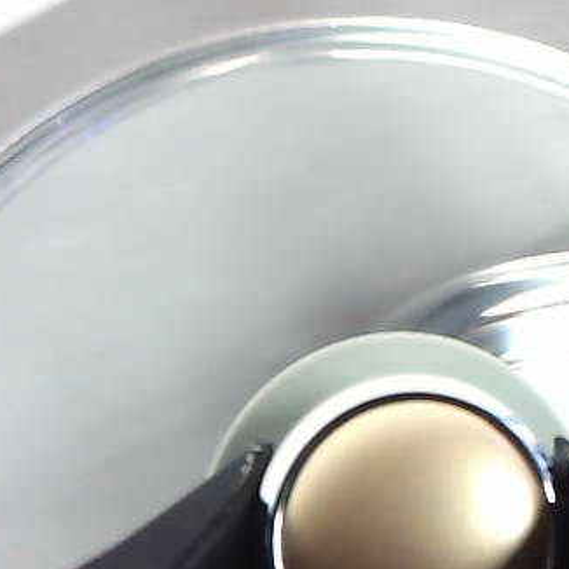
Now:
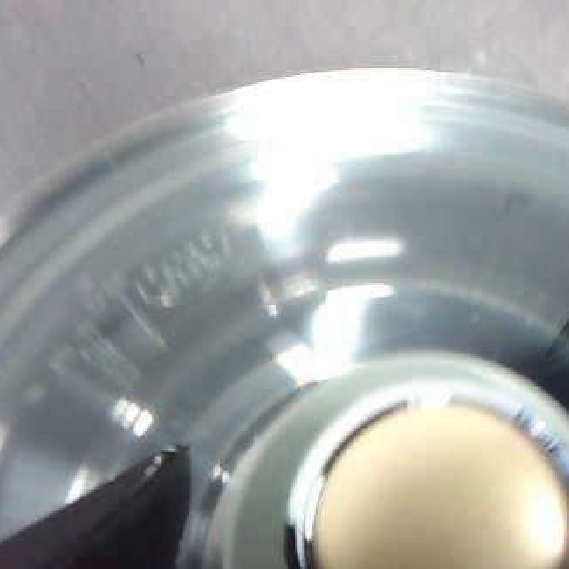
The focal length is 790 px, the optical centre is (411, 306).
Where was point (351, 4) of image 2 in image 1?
[563, 146]
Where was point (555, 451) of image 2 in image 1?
moved
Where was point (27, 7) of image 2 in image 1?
[338, 152]
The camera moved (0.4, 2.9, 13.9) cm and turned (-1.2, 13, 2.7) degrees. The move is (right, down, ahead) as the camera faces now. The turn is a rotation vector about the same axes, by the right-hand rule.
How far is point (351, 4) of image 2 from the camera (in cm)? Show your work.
In image 1: (563, 146)
Lens distortion: small
Corrected for the turn = (563, 146) rotated by (1.2, -13, -2.7) degrees = (374, 129)
Disparity in y = 129 − 4 = 125 px
Pixels from centre = 129 − 306 = -177 px
Depth = (focal length × move down − pixels from centre × move ahead) / disparity = (790 × 2.9 − (-177) × 13.9) / 125 = (2291 − (-2460.3)) / 125 = 4751.3 / 125 = 38.0 cm
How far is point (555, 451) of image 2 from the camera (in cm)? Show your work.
In image 1: it moved, so can't triangulate
Estimated depth ≈ 12.5 cm
